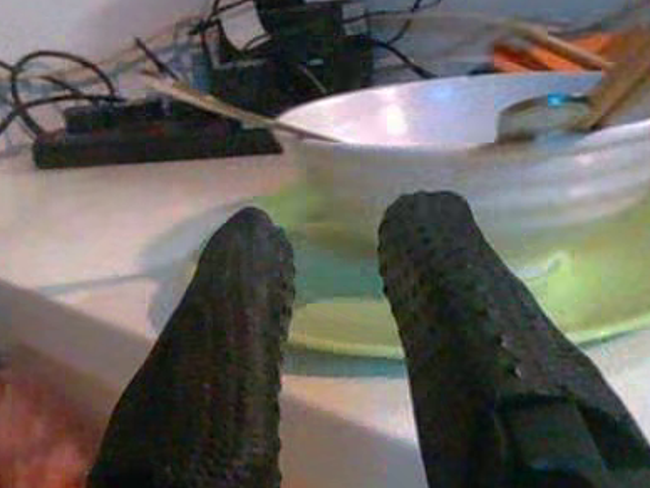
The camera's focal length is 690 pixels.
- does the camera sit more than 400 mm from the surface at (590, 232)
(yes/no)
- no
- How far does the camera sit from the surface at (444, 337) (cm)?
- I'd say 8 cm.
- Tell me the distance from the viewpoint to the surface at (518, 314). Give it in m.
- Depth: 0.07 m.
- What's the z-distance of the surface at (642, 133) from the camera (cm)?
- Approximately 21 cm.
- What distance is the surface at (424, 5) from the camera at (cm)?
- Estimated at 73 cm.
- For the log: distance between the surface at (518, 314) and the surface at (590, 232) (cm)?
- 19 cm or so.
